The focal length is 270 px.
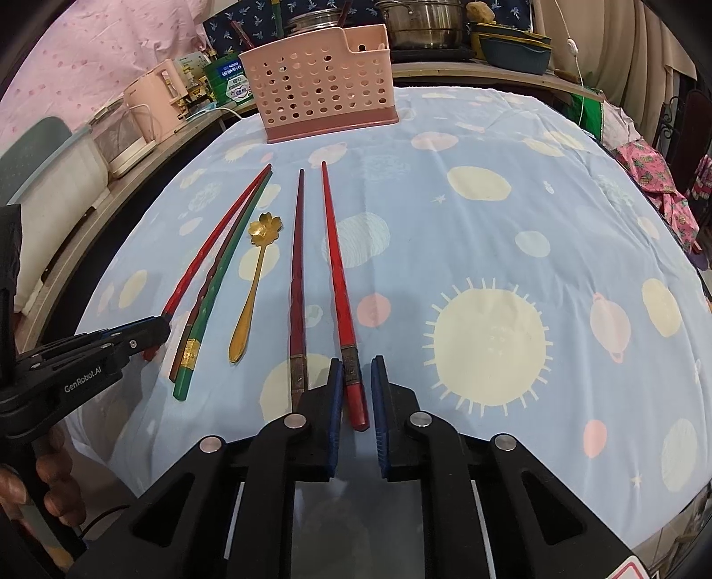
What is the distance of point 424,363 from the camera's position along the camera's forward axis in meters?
0.123

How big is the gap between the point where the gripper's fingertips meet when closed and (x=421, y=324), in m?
0.039

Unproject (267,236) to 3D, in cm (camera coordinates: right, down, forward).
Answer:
(-6.8, -4.7, 19.5)

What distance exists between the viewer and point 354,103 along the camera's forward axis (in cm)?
28.6

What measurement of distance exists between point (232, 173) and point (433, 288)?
0.935 ft

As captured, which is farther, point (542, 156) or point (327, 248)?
point (542, 156)

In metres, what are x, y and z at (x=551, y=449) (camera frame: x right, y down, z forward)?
(0.085, 0.066, 0.086)

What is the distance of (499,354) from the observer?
117 mm

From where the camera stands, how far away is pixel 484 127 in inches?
10.11

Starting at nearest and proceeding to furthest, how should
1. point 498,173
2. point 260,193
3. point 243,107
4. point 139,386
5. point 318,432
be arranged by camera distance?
point 318,432, point 139,386, point 498,173, point 260,193, point 243,107

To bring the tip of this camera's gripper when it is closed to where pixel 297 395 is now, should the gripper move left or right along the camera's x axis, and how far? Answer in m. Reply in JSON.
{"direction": "left", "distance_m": 0.030}

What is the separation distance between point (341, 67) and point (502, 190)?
0.241 m

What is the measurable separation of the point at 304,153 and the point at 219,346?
23.3 cm

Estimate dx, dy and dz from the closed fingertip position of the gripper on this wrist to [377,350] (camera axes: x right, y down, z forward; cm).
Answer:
(0.8, -1.2, 0.3)

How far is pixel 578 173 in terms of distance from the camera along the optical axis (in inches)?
7.29

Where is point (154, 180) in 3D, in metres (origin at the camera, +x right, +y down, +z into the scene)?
(-0.440, -0.256, 0.434)

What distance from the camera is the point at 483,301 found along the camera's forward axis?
134 mm

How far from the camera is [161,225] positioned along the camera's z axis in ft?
0.883

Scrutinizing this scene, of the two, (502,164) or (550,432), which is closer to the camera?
(550,432)

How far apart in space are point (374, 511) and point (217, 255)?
0.655 feet

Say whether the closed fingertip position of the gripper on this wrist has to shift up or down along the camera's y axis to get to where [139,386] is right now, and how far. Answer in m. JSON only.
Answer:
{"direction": "down", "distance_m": 0.025}

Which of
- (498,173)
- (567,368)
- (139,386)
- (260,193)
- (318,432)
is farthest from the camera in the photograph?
(260,193)

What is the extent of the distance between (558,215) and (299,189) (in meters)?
0.216

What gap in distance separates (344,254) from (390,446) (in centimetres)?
12.4

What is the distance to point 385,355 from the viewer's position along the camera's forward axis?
129 mm

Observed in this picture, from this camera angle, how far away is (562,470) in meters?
0.078
